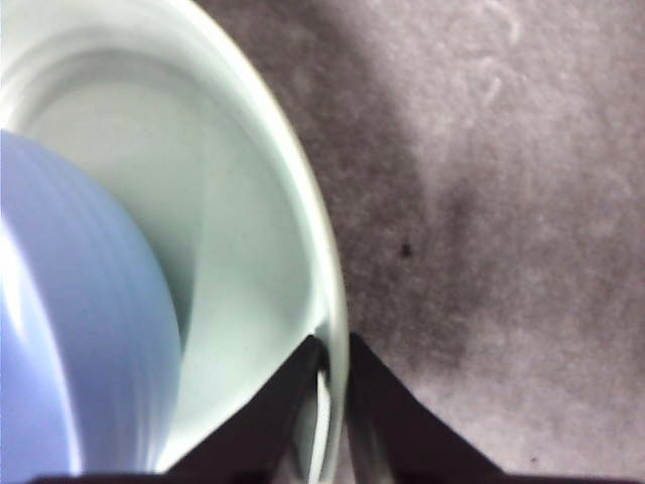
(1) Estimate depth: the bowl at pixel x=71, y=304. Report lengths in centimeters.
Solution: 8.5 centimeters
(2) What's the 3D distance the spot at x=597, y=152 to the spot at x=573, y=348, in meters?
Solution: 0.044 meters
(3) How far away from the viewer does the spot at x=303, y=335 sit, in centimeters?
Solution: 12.1 centimeters
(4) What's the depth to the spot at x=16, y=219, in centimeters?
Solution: 8.3 centimeters
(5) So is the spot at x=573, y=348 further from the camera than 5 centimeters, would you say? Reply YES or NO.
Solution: YES
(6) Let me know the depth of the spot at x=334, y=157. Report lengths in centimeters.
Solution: 12.0 centimeters
